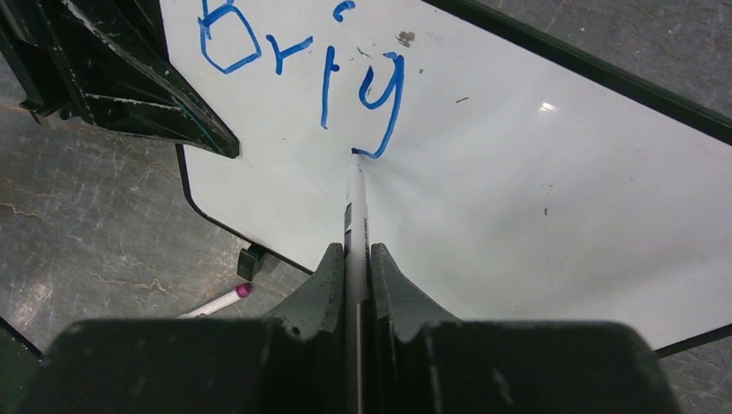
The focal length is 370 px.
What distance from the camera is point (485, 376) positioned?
3.1 cm

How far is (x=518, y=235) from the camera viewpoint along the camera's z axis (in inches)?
6.89

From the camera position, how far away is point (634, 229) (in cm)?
14.9

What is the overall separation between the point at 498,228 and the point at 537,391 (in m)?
0.155

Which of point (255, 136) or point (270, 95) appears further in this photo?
point (255, 136)

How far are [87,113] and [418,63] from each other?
0.593 ft

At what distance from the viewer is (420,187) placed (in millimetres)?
179

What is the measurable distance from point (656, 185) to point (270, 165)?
0.583 feet

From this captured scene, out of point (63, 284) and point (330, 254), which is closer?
point (330, 254)

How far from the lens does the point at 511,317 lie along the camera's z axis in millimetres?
220

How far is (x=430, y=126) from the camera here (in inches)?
6.05

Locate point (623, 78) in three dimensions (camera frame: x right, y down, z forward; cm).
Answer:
(8.1, -4.1, 11.5)

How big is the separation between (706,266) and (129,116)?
0.954 feet

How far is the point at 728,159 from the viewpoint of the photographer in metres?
0.118

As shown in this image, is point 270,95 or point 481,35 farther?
point 270,95

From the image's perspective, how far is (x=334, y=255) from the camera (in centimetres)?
12.6

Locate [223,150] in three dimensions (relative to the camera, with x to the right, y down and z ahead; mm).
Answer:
(-80, -33, 210)

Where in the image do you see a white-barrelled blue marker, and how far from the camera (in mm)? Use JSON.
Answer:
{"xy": [356, 202], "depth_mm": 156}
